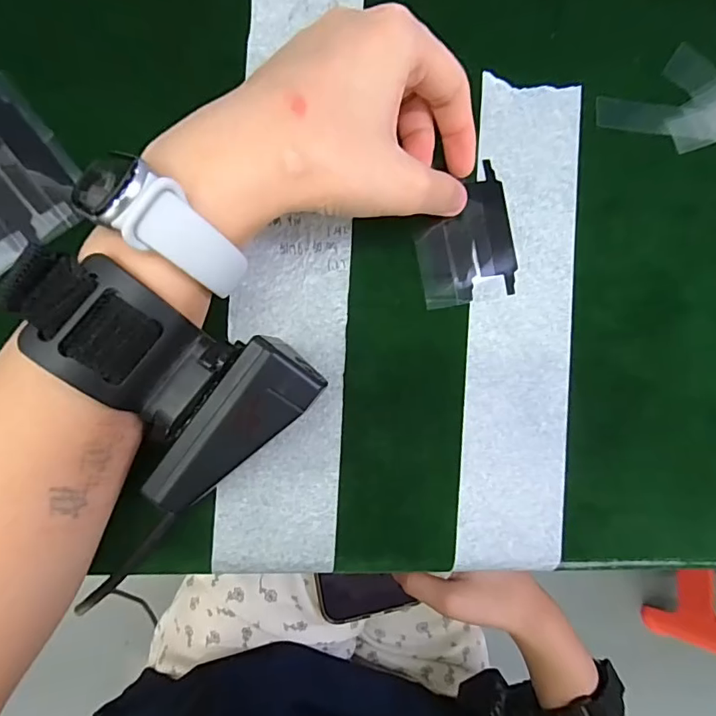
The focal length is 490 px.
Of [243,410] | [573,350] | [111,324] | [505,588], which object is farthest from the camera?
[505,588]

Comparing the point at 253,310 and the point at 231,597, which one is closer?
the point at 253,310

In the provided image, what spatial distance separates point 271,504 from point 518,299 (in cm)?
14.7

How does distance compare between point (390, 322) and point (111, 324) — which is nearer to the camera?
point (111, 324)

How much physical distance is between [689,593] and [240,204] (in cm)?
125.1

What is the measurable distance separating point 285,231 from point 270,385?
3.30 inches

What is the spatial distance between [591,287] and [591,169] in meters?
0.06

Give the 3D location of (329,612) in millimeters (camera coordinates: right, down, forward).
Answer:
(-20, 186, 349)

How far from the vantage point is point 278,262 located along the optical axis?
221mm

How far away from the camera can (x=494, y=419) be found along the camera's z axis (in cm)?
22.7

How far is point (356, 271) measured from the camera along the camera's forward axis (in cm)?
22.5

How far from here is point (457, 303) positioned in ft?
0.76

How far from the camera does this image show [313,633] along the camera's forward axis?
36.5 centimetres

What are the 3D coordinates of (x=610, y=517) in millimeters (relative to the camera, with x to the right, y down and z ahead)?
(120, 76, 230)

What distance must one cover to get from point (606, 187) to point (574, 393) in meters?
0.10

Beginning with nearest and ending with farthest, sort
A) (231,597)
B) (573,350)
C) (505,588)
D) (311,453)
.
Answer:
(311,453)
(573,350)
(505,588)
(231,597)

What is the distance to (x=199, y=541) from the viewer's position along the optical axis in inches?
7.91

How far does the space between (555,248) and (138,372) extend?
195mm

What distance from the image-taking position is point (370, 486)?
0.22m

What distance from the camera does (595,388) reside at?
23.6cm

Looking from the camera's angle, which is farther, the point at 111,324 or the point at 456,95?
the point at 456,95

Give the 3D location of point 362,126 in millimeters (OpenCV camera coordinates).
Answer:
(1, -78, 172)

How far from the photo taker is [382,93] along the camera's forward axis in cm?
17.9
